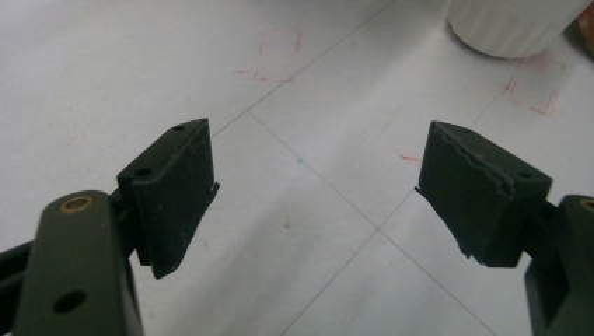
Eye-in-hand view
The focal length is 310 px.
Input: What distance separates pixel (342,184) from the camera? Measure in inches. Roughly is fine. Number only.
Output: 6
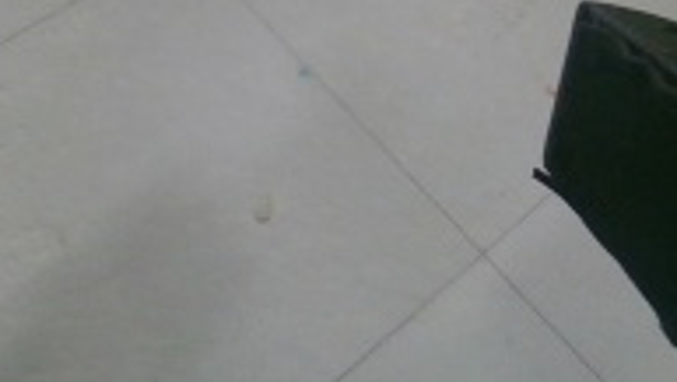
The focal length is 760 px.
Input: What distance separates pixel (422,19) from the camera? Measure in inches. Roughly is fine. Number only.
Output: 7
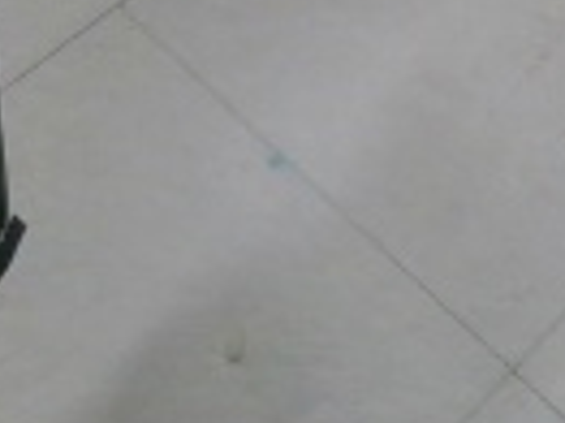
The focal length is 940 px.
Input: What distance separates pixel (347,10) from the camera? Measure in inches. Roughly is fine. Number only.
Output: 7
